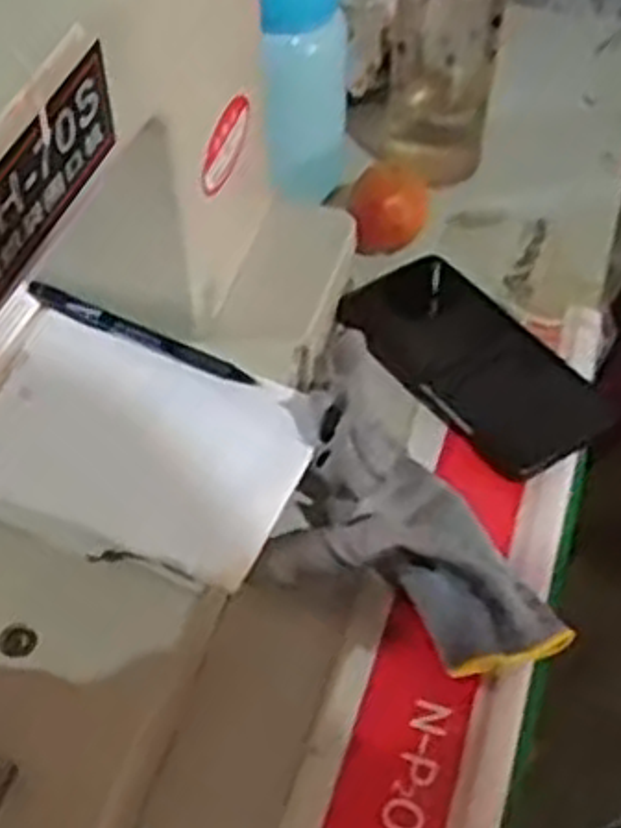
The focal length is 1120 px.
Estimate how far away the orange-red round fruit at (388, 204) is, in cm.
75.3
